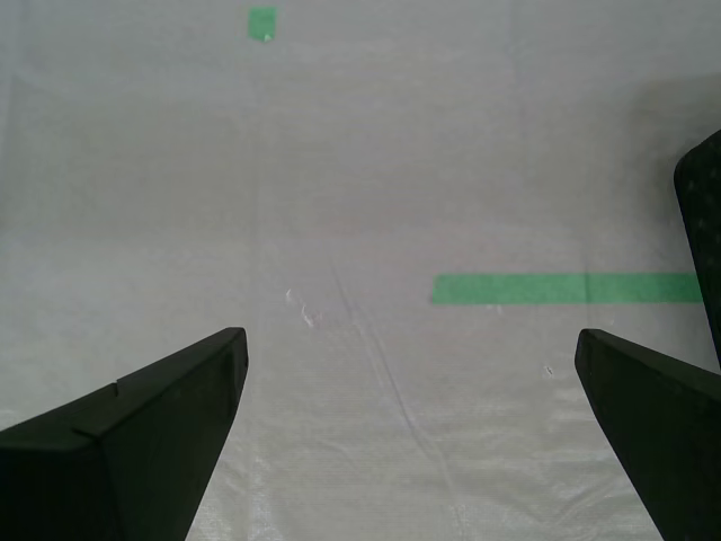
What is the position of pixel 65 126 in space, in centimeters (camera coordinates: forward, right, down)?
(29.6, -20.6, -10.0)

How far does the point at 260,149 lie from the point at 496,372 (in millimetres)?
205

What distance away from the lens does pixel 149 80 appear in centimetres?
29.9

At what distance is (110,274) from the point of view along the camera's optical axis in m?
0.278

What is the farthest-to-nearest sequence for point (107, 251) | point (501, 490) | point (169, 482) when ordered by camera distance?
point (107, 251) → point (501, 490) → point (169, 482)

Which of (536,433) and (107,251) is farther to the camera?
(107,251)

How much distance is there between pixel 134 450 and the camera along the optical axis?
0.064 m

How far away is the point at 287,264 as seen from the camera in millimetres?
276

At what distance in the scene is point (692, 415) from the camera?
0.072m

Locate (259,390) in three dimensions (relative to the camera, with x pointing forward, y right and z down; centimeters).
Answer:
(26.4, -6.6, 7.0)

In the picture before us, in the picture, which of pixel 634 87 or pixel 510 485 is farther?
pixel 634 87

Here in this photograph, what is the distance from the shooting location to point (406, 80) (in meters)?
0.294

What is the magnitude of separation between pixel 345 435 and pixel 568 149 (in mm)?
228

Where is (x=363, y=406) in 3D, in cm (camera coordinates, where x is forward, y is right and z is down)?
(26.1, -0.4, 7.8)

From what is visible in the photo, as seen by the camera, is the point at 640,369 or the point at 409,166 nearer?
the point at 640,369

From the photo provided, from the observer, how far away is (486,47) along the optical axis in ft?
0.972

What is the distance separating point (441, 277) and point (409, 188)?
6.0 centimetres

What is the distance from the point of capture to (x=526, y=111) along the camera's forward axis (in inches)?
11.37

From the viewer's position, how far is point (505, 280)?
272mm

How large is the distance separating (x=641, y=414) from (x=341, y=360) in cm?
19.7

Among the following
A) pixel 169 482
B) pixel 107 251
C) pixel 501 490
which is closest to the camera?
pixel 169 482

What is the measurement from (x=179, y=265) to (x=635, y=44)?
1.099 ft

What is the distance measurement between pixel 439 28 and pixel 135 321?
0.911 ft
